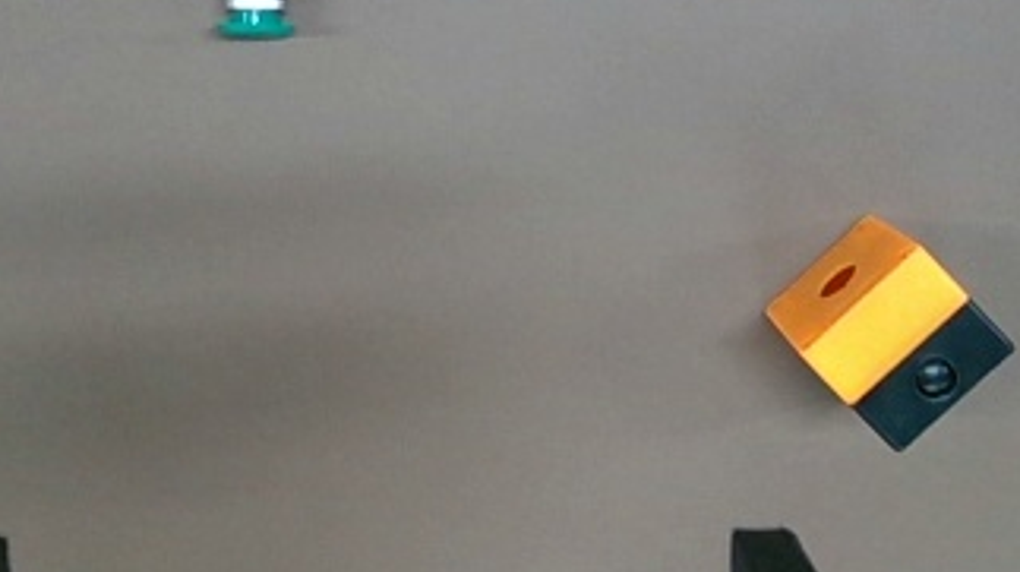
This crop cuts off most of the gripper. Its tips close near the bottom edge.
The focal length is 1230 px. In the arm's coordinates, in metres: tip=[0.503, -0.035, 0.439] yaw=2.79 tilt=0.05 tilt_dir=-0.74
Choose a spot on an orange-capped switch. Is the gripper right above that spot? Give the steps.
Orange-capped switch: pixel (876, 317)
Where the gripper would land: (465, 143)
Gap right in the picture: about 0.182 m
Gap up in the picture: about -0.070 m
Picture right, in the arm's axes = (cos(yaw), sin(yaw)) = (cos(2.79), sin(2.79)) = (-0.939, 0.344)
Picture up, in the arm's axes = (-sin(yaw), cos(yaw)) = (-0.344, -0.939)
Move = gap right * picture right + gap up * picture up = 0.182 * (-0.939, 0.344) + (-0.070) * (-0.344, -0.939) = (-0.147, 0.128) m
Goal = tip + move = (0.503, -0.035) + (-0.147, 0.128) = (0.356, 0.093) m
Length of the move = sqrt((-0.147)^2 + 0.128^2) = 0.195 m
Lined up (within 0.02 m)? 0.195 >= 0.02, so no
